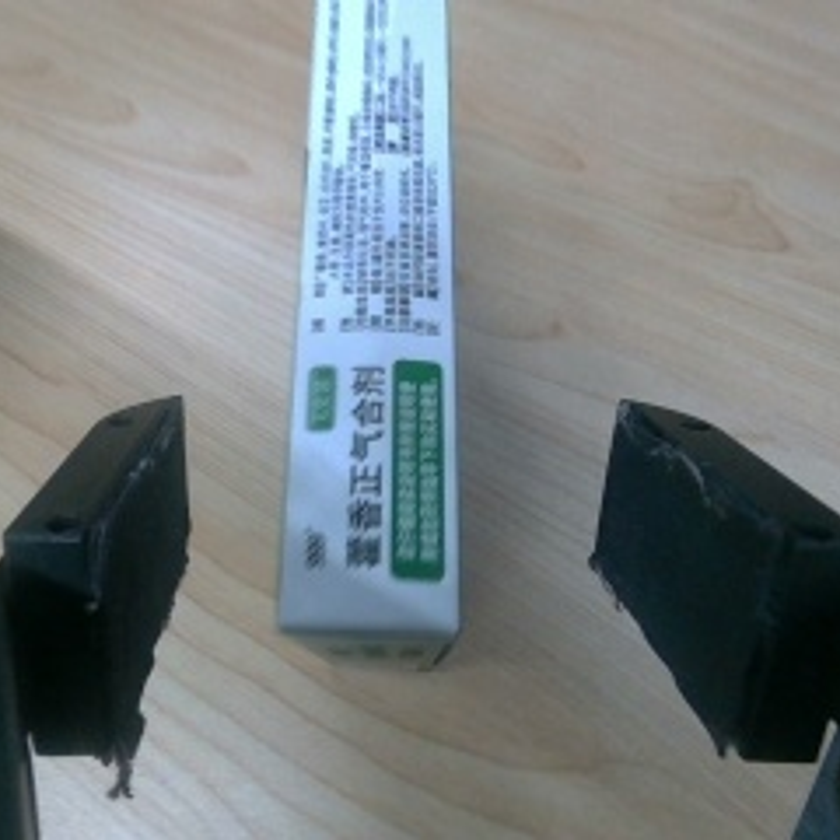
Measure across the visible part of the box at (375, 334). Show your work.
Physical span ≈ 2.6 cm
Opposite edges: (295, 334), (453, 334)
Apparent span = 453 − 295 = 158 px
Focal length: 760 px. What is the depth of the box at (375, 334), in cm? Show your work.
Depth = focal length × physical span ÷ apparent span = 760 × 2.6 ÷ 158 = 12.5 cm
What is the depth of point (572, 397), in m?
0.221
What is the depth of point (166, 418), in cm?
9.6
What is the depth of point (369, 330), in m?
0.129
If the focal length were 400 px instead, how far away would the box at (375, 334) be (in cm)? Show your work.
Depth = focal length × physical span ÷ apparent span = 400 × 2.6 ÷ 158 = 6.6 cm
